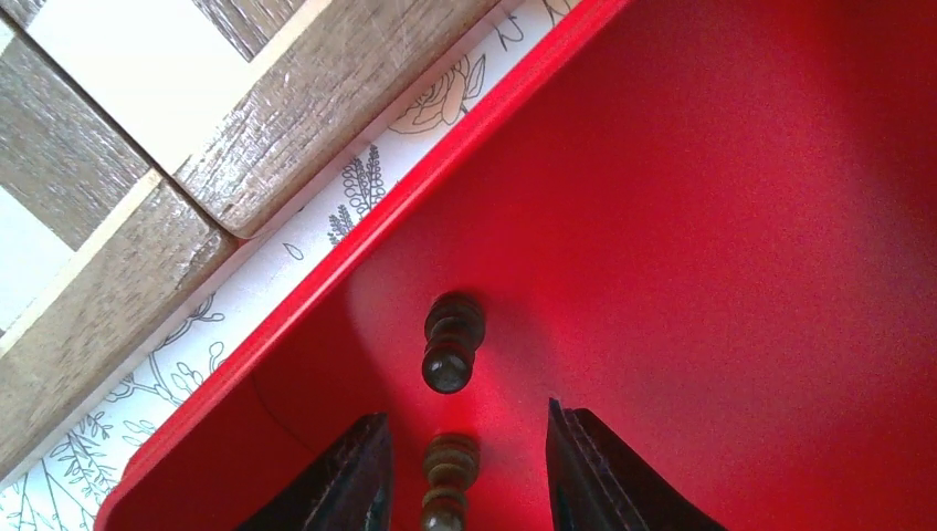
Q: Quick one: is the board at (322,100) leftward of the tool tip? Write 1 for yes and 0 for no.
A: 1
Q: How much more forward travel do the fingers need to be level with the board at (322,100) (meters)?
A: It's 0.019m.
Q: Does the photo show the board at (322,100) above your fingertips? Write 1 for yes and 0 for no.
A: 1.
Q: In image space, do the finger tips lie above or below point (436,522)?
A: The finger tips appear above point (436,522) in the camera image.
